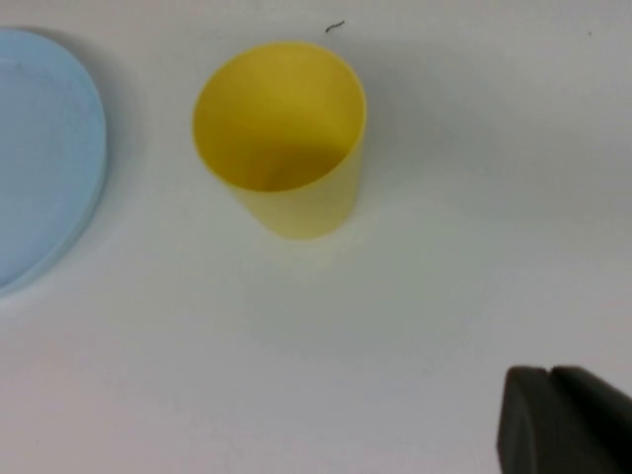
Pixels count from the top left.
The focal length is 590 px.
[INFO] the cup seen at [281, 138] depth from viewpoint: 33.0cm
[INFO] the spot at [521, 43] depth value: 36.2cm
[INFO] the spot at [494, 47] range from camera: 36.3cm
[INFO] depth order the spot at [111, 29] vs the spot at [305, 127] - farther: The spot at [111, 29]
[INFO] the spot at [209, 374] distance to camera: 32.2cm
